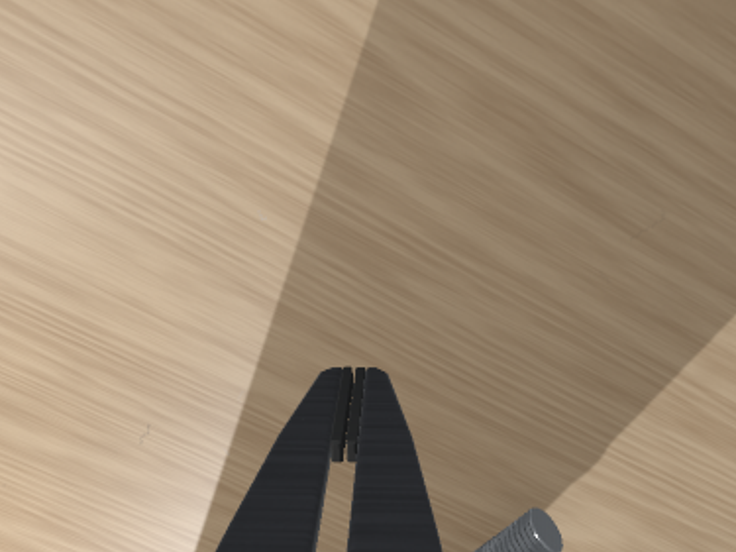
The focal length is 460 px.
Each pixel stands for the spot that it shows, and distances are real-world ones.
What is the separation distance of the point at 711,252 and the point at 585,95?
0.150ft

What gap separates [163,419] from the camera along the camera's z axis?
0.140 m

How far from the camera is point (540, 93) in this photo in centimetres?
8.6

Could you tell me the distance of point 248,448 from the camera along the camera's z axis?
142 millimetres

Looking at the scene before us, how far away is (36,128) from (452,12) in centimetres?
9.3

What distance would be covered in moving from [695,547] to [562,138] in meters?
0.131

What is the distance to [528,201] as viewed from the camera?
0.317 feet

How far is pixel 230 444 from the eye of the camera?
142 millimetres

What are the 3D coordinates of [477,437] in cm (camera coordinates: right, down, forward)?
(3.0, 4.3, 12.9)

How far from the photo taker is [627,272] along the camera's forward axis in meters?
0.101

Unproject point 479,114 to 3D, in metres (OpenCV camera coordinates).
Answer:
(0.023, -0.033, 0.090)

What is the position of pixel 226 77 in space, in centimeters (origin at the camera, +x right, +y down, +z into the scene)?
(-2.9, -4.1, 9.2)

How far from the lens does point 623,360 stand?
0.112 m

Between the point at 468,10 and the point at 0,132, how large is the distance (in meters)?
0.104

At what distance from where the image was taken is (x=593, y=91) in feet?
0.278

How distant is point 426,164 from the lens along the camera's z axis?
9.6cm

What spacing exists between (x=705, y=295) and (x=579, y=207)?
0.037 m
